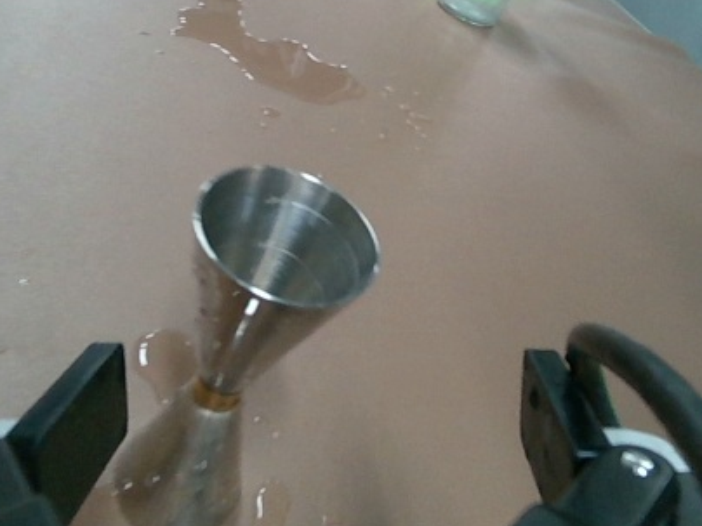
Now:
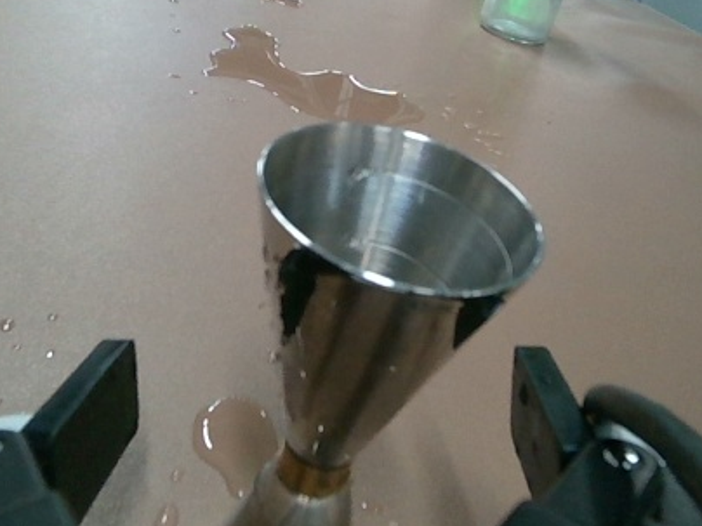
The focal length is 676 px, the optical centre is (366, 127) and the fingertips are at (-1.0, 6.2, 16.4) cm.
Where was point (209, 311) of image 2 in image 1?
[155, 258]
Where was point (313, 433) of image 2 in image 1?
[218, 372]
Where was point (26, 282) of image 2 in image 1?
[6, 219]
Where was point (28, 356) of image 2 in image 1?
[7, 282]
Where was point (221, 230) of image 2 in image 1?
[171, 187]
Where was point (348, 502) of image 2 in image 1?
[238, 417]
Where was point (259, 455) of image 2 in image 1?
[182, 374]
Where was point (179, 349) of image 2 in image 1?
[129, 287]
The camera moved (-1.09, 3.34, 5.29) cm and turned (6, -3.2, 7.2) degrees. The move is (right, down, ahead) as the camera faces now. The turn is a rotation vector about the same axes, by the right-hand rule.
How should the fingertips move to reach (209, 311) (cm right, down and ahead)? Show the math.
In image 1: (155, 258)
Lens distortion: small
Corrected for the turn = (155, 258) rotated by (-6, 3.2, -7.2) degrees = (213, 354)
Shift in y = 354 - 311 = 43 px
Pixels from centre = 354 - 127 = 227 px
Depth = (focal length * move down - pixels from centre * move ahead) / shift = (676 * 3.34 - 227 * 5.29) / 43 = (2257.84 - 1200.83) / 43 = 1057.01 / 43 = 24.6 cm
Right of the camera = (x - centre x) * depth / focal length = (209 - 366) * 24.6 / 676 = -5.7 cm
Down from the camera = (y - centre y) * depth / focal length = (311 - 127) * 24.6 / 676 = 6.7 cm
From the fingertips = (right, down, depth) - fingertips = (-5.7, 6.7, 24.6) - (-1.0, 6.2, 16.4) = (-4.7, 0.5, 8.2) cm
If I closed now, would that point be between the fingertips? no
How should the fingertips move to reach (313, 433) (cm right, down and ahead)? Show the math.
In image 1: (218, 372)
Lens distortion: small
Corrected for the turn = (218, 372) rotated by (-6, 3.2, -7.2) degrees = (289, 468)
Shift in y = 468 - 433 = 35 px
Pixels from centre = 468 - 127 = 341 px
Depth = (focal length * move down - pixels from centre * move ahead) / shift = (676 * 3.34 - 341 * 5.29) / 35 = (2257.84 - 1803.89) / 35 = 453.95 / 35 = 13.0 cm
Right of the camera = (x - centre x) * depth / focal length = (313 - 366) * 13.0 / 676 = -1.0 cm
Down from the camera = (y - centre y) * depth / focal length = (433 - 127) * 13.0 / 676 = 5.9 cm
From the fingertips = (right, down, depth) - fingertips = (-1.0, 5.9, 13.0) - (-1.0, 6.2, 16.4) = (0.0, -0.3, -3.4) cm
If I closed now, would that point be between the fingertips? maybe
